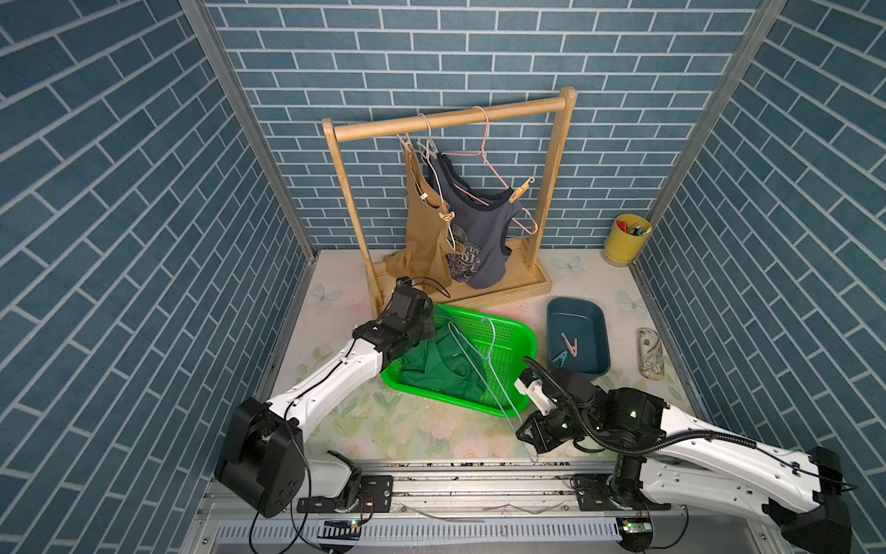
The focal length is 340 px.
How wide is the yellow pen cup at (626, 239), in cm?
12.6
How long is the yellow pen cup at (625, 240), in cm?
18.3
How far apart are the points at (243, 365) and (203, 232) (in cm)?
35.6
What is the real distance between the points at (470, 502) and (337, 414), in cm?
38.9
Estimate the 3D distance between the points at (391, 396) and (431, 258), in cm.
38.2
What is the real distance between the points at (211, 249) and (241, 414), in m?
0.512
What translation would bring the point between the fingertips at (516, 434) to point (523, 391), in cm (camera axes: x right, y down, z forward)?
1.0, -9.9, -2.8
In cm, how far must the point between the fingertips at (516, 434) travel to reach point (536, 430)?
10.7
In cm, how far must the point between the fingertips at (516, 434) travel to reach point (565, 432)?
13.6
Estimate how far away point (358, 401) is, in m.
0.888
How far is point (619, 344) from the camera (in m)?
0.998
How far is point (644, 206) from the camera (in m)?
1.128
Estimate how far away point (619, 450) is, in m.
0.494
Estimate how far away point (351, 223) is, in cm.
81.0
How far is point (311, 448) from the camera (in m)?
0.818
